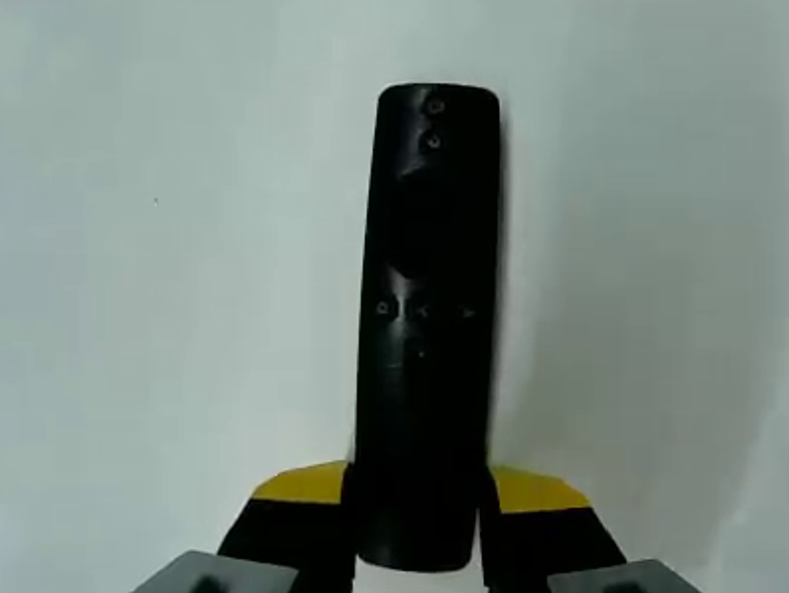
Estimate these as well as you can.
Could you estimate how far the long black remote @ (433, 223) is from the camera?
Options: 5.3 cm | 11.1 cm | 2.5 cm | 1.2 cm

11.1 cm

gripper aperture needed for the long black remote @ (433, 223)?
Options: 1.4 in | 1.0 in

1.4 in

